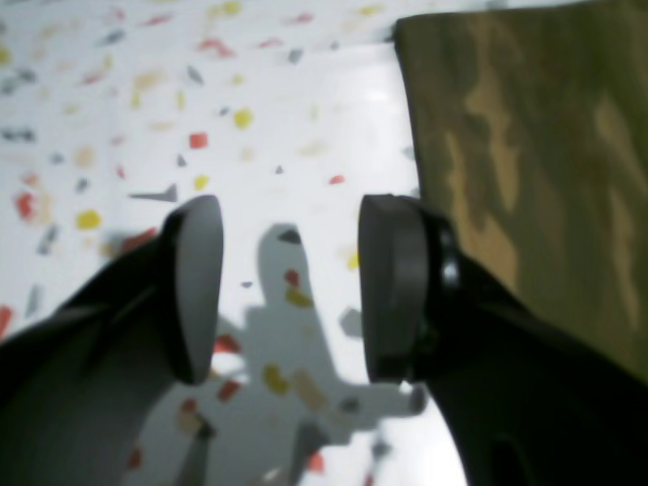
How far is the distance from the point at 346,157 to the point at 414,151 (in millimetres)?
34

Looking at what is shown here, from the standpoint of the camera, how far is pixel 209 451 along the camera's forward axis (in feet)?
0.59

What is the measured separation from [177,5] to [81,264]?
159 millimetres

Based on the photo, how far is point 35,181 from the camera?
0.22 meters

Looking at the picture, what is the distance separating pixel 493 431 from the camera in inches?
2.88

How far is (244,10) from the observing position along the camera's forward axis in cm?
25.2

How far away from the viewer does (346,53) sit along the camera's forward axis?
241 millimetres

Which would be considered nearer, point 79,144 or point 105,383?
point 105,383

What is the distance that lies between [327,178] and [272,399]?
109 mm

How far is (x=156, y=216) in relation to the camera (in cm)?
22.0

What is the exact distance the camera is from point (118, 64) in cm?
24.8

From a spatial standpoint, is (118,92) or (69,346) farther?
(118,92)

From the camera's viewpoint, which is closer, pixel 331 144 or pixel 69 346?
pixel 69 346

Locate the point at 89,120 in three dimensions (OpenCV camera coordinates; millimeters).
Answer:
(-129, -67, 238)

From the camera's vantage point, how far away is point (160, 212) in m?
0.22

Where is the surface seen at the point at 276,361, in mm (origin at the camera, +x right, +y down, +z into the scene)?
(-22, 54, 197)

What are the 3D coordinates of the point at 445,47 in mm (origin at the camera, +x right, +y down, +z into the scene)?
(63, -102, 237)

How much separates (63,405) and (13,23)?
0.966 ft

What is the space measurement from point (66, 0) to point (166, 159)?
0.422 feet

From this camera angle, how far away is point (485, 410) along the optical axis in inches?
2.96

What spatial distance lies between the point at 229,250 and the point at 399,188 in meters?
0.09
